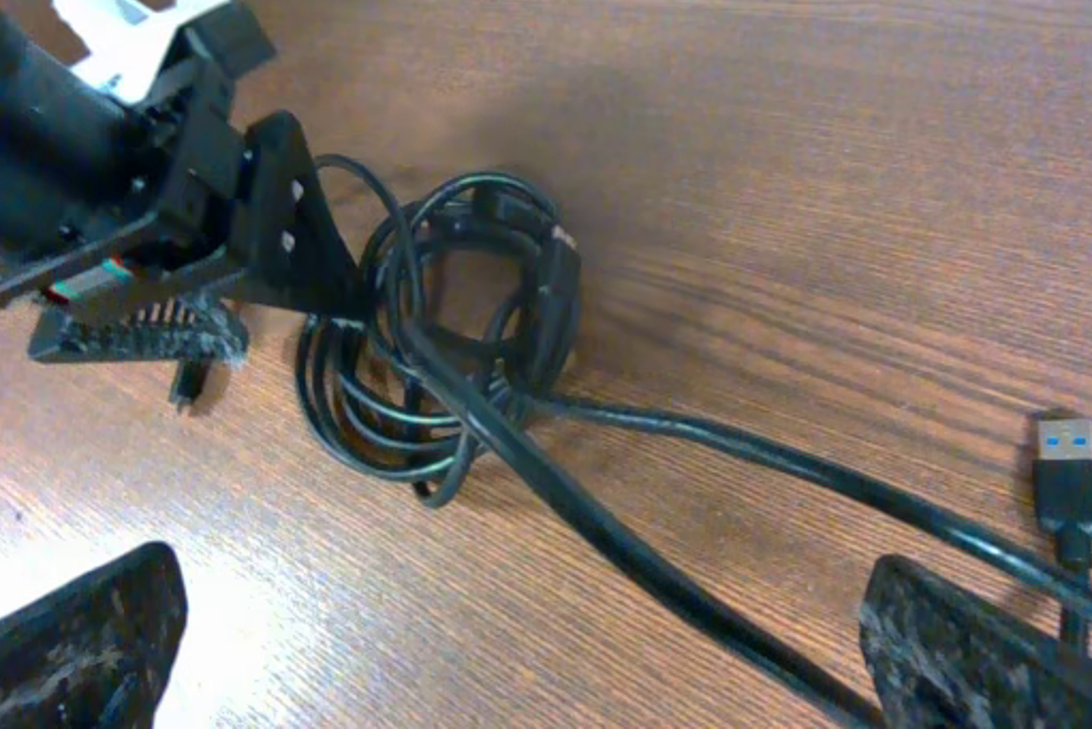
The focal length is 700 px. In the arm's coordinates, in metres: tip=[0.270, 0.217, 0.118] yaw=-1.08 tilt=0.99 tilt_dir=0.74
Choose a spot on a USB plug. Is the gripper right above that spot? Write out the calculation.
USB plug: pixel (1069, 473)
Spot straight below the gripper: (680, 670)
Error right in the image ≈ 0.110 m
Error up in the image ≈ 0.046 m
Image right, in the arm's axes = (cos(yaw), sin(yaw)) = (cos(-1.08), sin(-1.08)) = (0.471, -0.882)
Image up, in the arm's axes = (-sin(yaw), cos(yaw)) = (0.882, 0.471)
Move = error right · image right + error up · image up = 0.110 · (0.471, -0.882) + 0.046 · (0.882, 0.471) = (0.092, -0.075) m
Target = tip + move = (0.270, 0.217) + (0.092, -0.075) = (0.362, 0.142) m
Length of the move = √(0.092² + (-0.075)²) = 0.119 m
Lined up (within 0.02 m)? 0.119 ≥ 0.02, so no
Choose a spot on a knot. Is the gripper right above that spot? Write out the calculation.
Knot: pixel (460, 311)
Spot straight below the gripper: (680, 670)
Error right in the image ≈ -0.077 m
Error up in the image ≈ 0.138 m
Image right, in the arm's axes = (cos(yaw), sin(yaw)) = (cos(-1.08), sin(-1.08)) = (0.471, -0.882)
Image up, in the arm's axes = (-sin(yaw), cos(yaw)) = (0.882, 0.471)
Move = error right · image right + error up · image up = -0.077 · (0.471, -0.882) + 0.138 · (0.882, 0.471) = (0.085, 0.133) m
Target = tip + move = (0.270, 0.217) + (0.085, 0.133) = (0.355, 0.350) m
Length of the move = √(0.085² + 0.133²) = 0.158 m
Lined up (within 0.02 m)? 0.158 ≥ 0.02, so no
